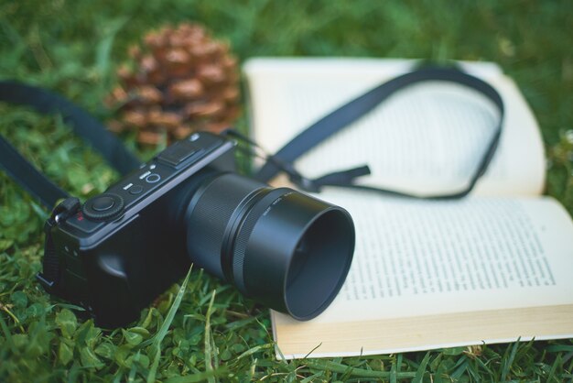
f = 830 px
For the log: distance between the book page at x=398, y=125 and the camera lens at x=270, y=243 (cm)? Approximately 15.9 cm.
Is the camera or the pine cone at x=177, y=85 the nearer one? That would be the camera.
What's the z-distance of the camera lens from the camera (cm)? Looks like 35.6 cm.
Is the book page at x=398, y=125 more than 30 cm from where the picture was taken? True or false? true
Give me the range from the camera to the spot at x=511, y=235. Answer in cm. Roughly 42.1 cm from the viewpoint.
